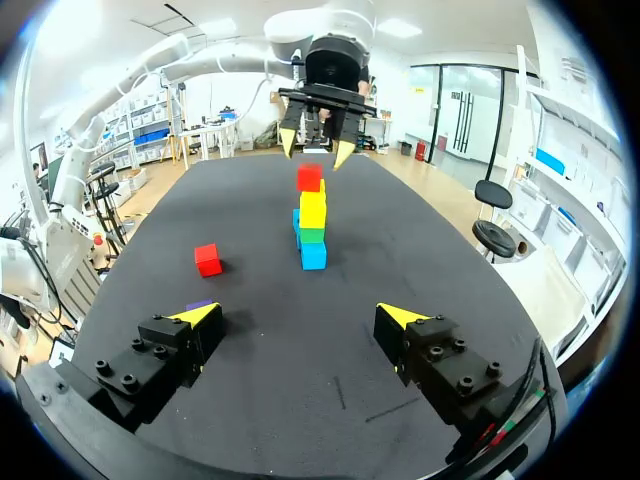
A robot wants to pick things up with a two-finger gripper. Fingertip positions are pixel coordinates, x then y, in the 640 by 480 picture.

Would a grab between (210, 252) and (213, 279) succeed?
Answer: Yes

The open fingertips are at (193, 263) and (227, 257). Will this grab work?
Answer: Yes

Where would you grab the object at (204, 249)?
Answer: [[192, 269], [228, 261]]

